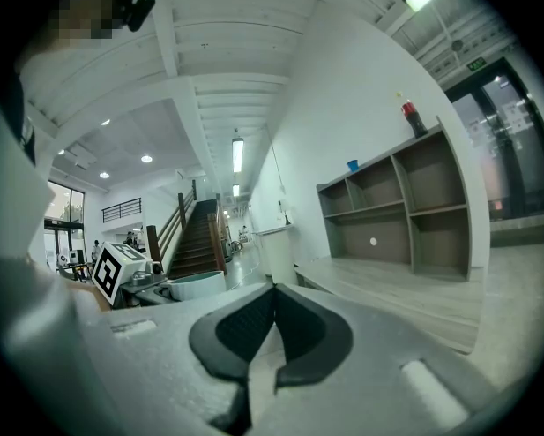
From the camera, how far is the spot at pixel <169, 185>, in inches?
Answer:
145.1 inches
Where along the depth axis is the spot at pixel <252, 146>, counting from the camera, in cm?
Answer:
271.9 centimetres
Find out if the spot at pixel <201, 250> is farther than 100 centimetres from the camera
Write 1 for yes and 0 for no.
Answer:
1
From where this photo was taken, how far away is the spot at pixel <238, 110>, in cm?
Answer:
172.7 centimetres
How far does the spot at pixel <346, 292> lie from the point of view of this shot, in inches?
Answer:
19.8 inches
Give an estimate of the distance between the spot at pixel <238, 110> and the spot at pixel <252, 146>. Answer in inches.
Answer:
39.5 inches
